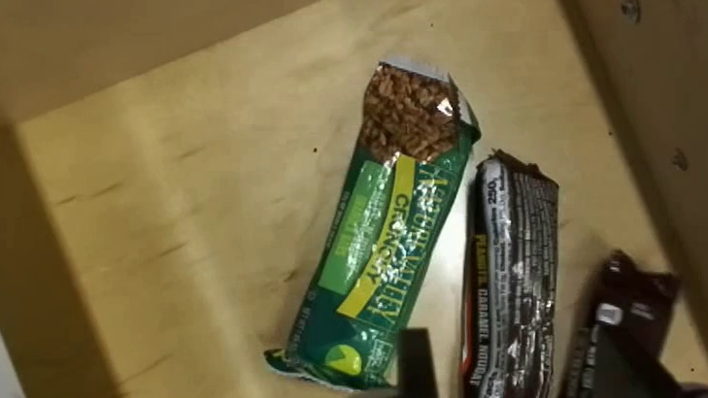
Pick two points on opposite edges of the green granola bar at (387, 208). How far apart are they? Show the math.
Actual size ≈ 13.2 cm
Endpoints: (321, 383), (439, 72)
Size in the image = √((439 − 321)² + (383 − 72)²) = 333 px
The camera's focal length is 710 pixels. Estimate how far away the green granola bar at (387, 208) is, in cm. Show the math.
Depth = focal length × actual size / size in the image = 710 × 13.2 / 333 = 28.1 cm
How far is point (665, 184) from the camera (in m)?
0.285
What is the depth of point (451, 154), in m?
0.274
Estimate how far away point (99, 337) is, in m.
0.297
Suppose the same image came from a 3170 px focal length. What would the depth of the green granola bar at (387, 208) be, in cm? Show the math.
Depth = focal length × actual size / size in the image = 3170 × 13.2 / 333 = 125.7 cm
